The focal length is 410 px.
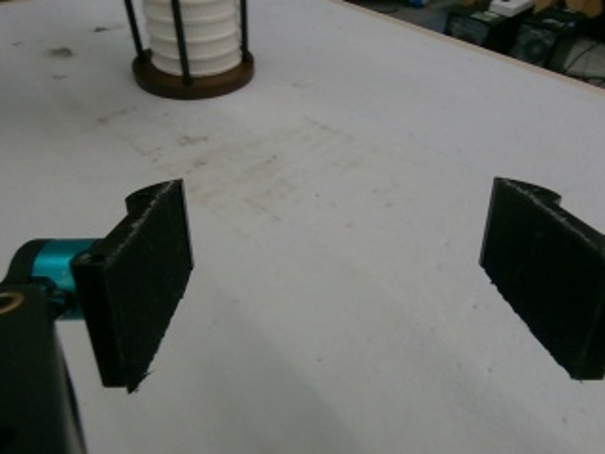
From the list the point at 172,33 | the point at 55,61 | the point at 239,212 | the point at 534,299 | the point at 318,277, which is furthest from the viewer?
the point at 55,61

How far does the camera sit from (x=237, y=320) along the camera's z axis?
0.191 meters

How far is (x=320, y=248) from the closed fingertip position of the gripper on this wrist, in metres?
0.113

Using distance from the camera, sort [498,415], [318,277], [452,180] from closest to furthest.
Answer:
[498,415], [318,277], [452,180]

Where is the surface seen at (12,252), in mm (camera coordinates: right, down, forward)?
(-152, 13, 215)

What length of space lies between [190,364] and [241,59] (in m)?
0.281

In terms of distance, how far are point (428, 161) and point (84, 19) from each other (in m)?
0.422

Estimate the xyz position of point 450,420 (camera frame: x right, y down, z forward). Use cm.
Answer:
(5.9, 7.7, 16.2)

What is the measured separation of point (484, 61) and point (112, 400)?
44.5 cm

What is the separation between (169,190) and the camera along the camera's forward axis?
10.2 cm

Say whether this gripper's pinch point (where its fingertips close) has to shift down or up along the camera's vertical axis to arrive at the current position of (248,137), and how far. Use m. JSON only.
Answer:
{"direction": "up", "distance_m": 0.072}

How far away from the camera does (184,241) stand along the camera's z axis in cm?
11.2

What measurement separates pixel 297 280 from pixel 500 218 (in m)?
0.122

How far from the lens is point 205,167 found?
273 millimetres

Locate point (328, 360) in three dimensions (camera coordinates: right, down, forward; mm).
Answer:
(11, 58, 179)

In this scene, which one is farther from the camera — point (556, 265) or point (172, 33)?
point (172, 33)

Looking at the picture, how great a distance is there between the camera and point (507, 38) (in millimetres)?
1541

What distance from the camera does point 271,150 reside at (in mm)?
291

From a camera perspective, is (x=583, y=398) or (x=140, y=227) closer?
(x=140, y=227)

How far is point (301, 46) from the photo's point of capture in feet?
1.420

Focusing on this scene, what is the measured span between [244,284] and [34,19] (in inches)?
17.70

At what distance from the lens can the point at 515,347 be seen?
187mm

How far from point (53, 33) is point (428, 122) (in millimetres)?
396

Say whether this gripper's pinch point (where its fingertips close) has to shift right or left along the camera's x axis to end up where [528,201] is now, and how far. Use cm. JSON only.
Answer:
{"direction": "right", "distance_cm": 4.2}

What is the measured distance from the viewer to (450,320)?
196 mm

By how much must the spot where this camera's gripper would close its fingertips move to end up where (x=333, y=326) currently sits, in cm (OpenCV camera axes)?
(0.5, 4.0, 7.9)

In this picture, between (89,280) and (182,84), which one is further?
(182,84)
